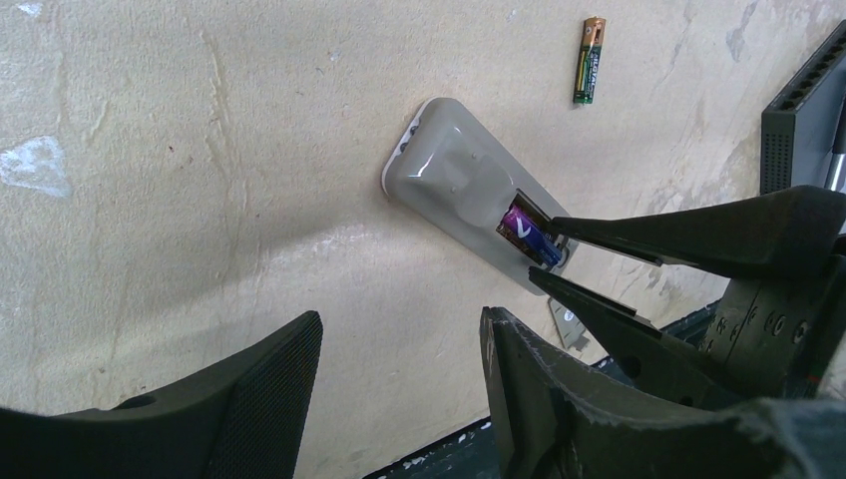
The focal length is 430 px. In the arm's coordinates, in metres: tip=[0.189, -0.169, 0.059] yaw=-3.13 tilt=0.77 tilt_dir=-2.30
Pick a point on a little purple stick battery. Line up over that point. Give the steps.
Little purple stick battery: at (518, 224)
Spot straight below the gripper: (346, 268)
Offset right in the picture ≈ 0.080 m
Offset up in the picture ≈ 0.014 m
Picture right, in the arm's axes = (cos(yaw), sin(yaw)) = (cos(-3.13), sin(-3.13)) = (-1.000, -0.012)
Picture up, in the arm's axes = (-sin(yaw), cos(yaw)) = (0.012, -1.000)
Move = offset right * picture right + offset up * picture up = 0.080 * (-1.000, -0.012) + 0.014 * (0.012, -1.000) = (-0.080, -0.015) m
Target = tip + move = (0.189, -0.169) + (-0.080, -0.015) = (0.109, -0.184) m
Length of the move = sqrt((-0.080)^2 + (-0.015)^2) = 0.081 m
Lined up before the move (within 0.02 m)? 0.081 >= 0.02, so no
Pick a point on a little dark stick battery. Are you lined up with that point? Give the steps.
Little dark stick battery: at (595, 24)
Spot straight below the gripper: (346, 268)
Offset right in the picture ≈ 0.137 m
Offset up in the picture ≈ 0.110 m
Picture right, in the arm's axes = (cos(yaw), sin(yaw)) = (cos(-3.13), sin(-3.13)) = (-1.000, -0.012)
Picture up, in the arm's axes = (-sin(yaw), cos(yaw)) = (0.012, -1.000)
Move = offset right * picture right + offset up * picture up = 0.137 * (-1.000, -0.012) + 0.110 * (0.012, -1.000) = (-0.136, -0.112) m
Target = tip + move = (0.189, -0.169) + (-0.136, -0.112) = (0.053, -0.281) m
Length of the move = sqrt((-0.136)^2 + (-0.112)^2) = 0.176 m
Lined up (within 0.02 m)? 0.176 >= 0.02, so no
